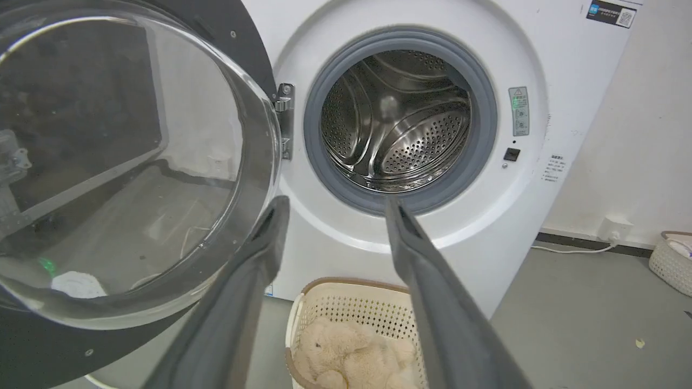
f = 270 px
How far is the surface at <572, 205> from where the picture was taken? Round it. 102cm.
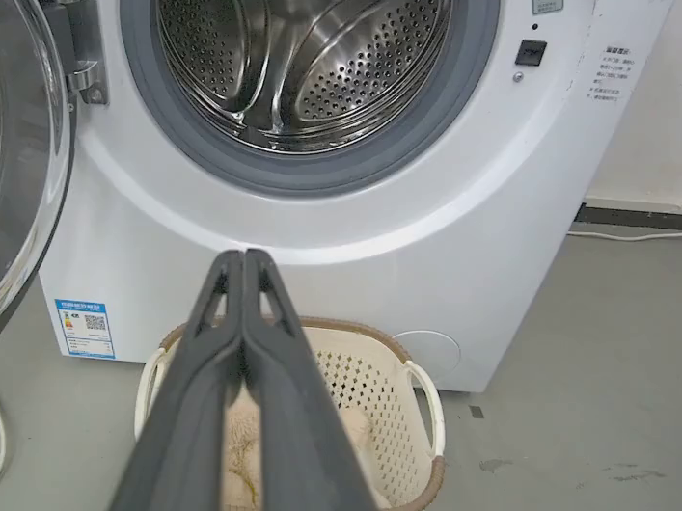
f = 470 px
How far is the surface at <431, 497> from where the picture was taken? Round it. 44cm.
